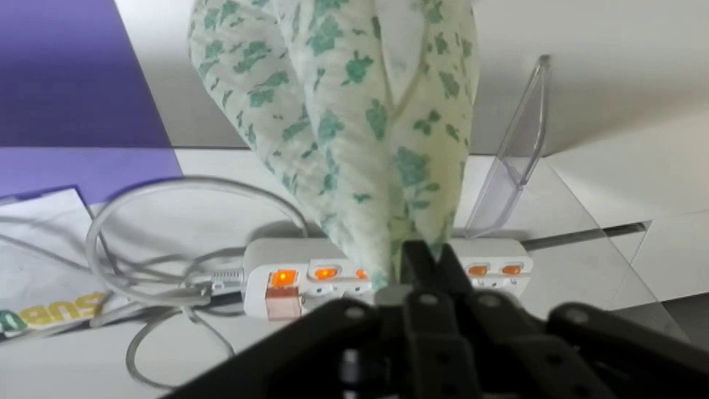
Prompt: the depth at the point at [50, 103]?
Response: 387 mm

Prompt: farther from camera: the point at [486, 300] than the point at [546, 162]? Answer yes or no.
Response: no

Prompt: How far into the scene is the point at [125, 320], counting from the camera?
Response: 534 mm

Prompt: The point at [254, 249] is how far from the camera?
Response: 497 mm

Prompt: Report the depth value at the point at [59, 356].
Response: 548 mm

